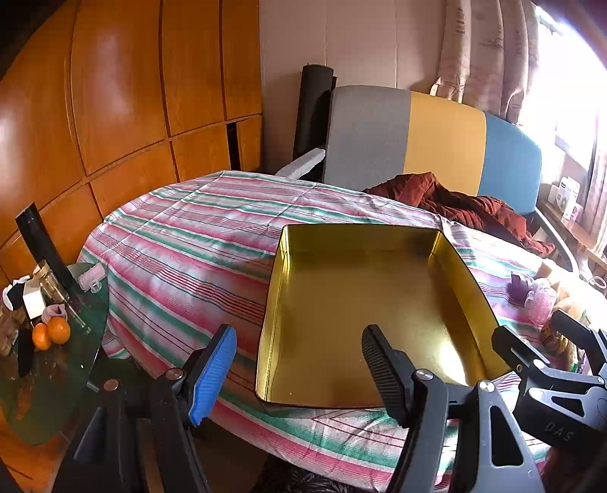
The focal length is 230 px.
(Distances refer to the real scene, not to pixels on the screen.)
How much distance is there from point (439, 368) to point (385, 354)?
208mm

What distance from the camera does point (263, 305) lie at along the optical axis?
314 millimetres

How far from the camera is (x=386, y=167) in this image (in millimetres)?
948

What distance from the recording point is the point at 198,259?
0.40 metres

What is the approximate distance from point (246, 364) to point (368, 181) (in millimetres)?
1004

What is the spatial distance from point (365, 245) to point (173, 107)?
91.3 cm

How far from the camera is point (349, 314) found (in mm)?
295

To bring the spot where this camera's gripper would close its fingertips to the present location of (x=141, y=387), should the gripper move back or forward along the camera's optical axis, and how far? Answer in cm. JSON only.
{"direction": "back", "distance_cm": 6.5}

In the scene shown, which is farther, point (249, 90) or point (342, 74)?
point (249, 90)

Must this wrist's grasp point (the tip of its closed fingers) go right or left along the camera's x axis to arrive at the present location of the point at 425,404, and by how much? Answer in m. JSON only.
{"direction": "right", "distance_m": 0.041}

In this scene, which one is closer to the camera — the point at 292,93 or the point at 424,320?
the point at 424,320

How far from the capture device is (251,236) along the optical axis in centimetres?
44.5

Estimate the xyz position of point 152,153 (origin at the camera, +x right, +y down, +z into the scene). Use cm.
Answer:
(-55.4, -42.5, 68.8)

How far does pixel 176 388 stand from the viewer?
67mm

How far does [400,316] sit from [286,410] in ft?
0.64

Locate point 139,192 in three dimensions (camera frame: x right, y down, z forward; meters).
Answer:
(-0.590, -0.270, 0.691)

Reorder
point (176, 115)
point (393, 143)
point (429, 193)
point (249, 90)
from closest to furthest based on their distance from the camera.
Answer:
point (429, 193) < point (176, 115) < point (393, 143) < point (249, 90)

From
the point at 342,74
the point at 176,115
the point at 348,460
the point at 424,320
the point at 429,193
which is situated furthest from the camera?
the point at 342,74

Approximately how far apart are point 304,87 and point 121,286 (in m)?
1.22

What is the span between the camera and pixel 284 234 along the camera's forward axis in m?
0.36

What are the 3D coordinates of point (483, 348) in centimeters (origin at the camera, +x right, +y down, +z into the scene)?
(24.0, 10.7, 21.6)

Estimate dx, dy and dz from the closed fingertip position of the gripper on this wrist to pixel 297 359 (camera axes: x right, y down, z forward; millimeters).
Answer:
(-1, 72, 119)

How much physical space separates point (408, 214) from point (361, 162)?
0.61m

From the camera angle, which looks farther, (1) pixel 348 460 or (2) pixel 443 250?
(2) pixel 443 250

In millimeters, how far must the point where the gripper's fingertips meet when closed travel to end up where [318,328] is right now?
158

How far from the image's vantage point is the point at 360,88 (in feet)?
2.73

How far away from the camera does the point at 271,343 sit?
26.0 cm
